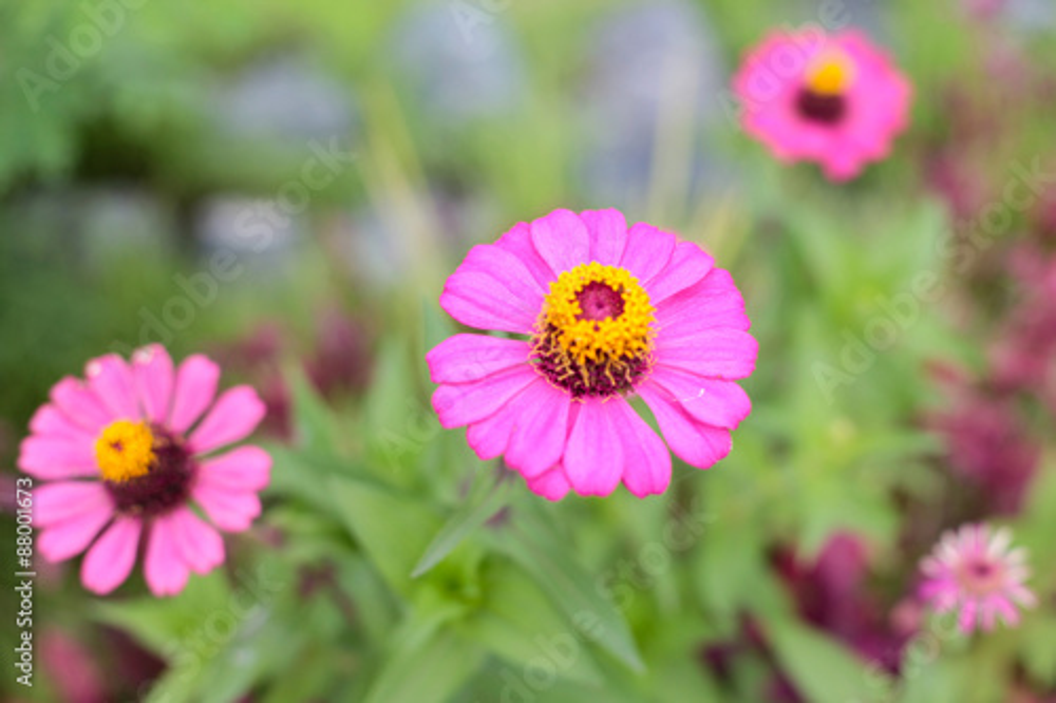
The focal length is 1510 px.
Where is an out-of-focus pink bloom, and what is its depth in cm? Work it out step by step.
Pixel: (144, 469)
Endpoints: (41, 554), (248, 387)
Apparent size = sqrt((248 - 41)**2 + (554 - 387)**2) = 266 px
Actual size ~ 5.9 cm
Distance = focal length * actual size / apparent size = 1510 * 5.9 / 266 = 33.5 cm
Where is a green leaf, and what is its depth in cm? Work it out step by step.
Pixel: (571, 585)
Endpoints: (514, 514), (643, 670)
Apparent size = sqrt((643 - 514)**2 + (670 - 514)**2) = 202 px
Actual size ~ 4.4 cm
Distance = focal length * actual size / apparent size = 1510 * 4.4 / 202 = 32.9 cm
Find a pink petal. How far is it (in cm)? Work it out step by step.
Pixel: (710, 353)
Endpoints: (655, 353), (757, 353)
Apparent size = 757 - 655 = 102 px
Actual size ~ 2.0 cm
Distance = focal length * actual size / apparent size = 1510 * 2.0 / 102 = 29.6 cm
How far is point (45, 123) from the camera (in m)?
0.461
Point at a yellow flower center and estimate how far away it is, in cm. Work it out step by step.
Pixel: (594, 330)
Endpoints: (579, 395), (609, 267)
Apparent size = sqrt((609 - 579)**2 + (395 - 267)**2) = 131 px
Actual size ~ 2.7 cm
Distance = focal length * actual size / apparent size = 1510 * 2.7 / 131 = 31.1 cm
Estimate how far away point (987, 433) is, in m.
0.491
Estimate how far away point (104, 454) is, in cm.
32.8
